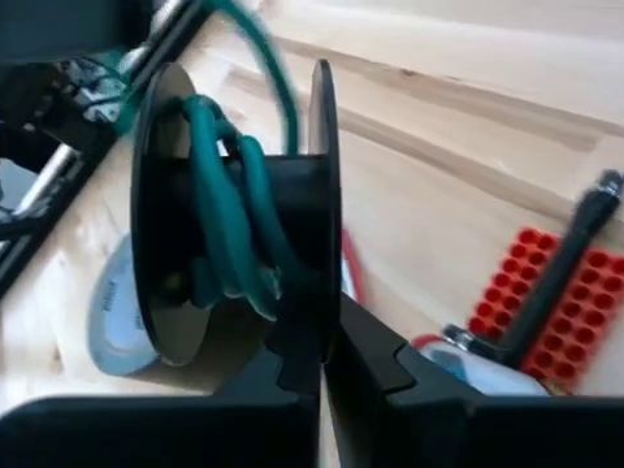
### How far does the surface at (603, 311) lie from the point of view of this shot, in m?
roughly 0.17 m

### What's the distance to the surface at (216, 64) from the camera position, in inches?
roughly 19 in

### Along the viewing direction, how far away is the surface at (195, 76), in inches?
roughly 20 in

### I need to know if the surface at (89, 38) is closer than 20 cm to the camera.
yes

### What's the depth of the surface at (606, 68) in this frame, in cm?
roughly 23 cm

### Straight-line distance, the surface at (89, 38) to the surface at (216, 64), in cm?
roughly 41 cm

